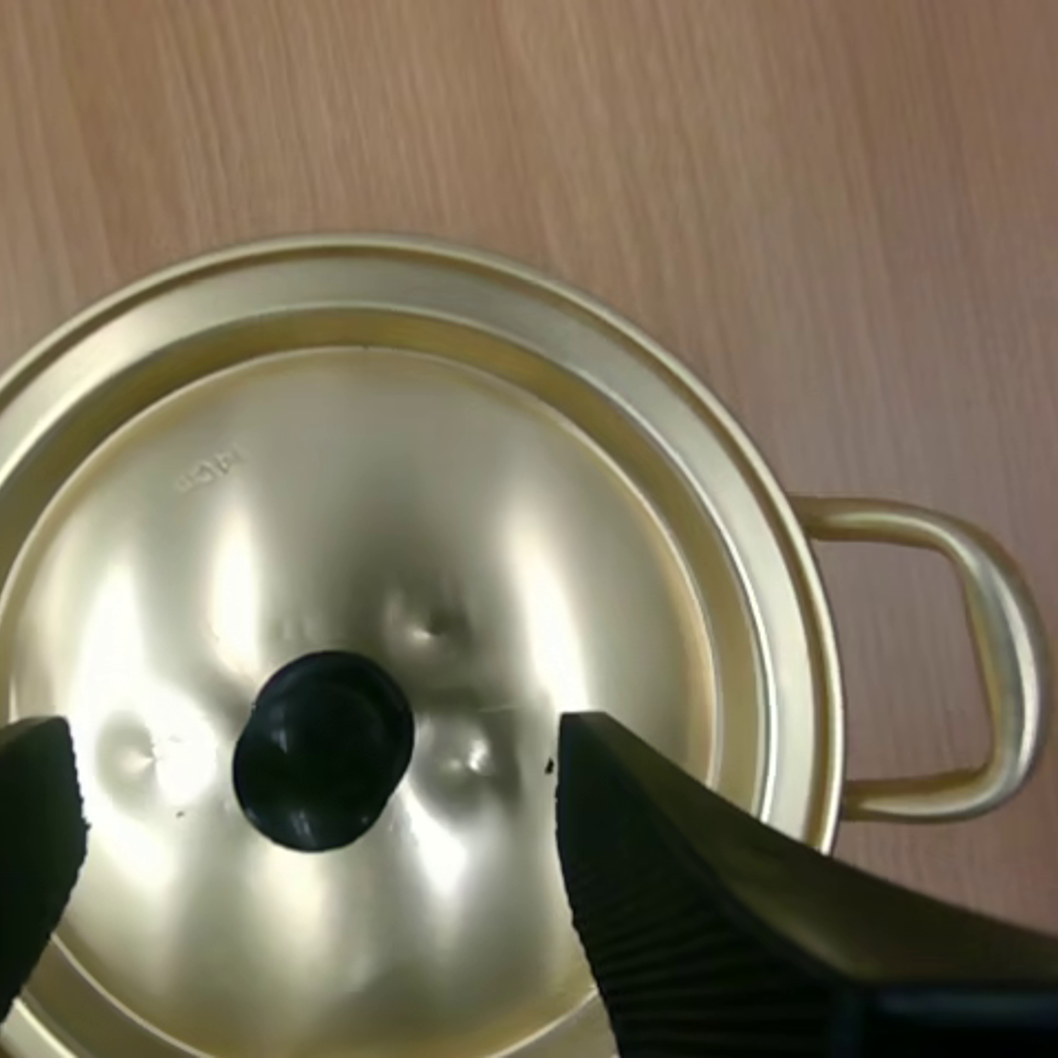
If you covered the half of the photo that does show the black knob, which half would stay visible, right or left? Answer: Right
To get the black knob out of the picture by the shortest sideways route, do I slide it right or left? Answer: Left
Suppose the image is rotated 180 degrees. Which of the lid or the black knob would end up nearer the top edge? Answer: The black knob
